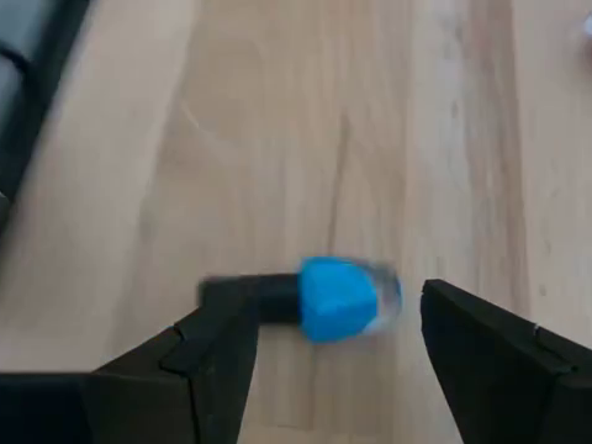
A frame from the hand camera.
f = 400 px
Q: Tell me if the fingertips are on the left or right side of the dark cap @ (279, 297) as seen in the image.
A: right
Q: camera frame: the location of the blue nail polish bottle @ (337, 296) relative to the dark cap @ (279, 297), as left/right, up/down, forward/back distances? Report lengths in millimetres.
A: 17 mm to the right, 1 mm up, 3 mm back
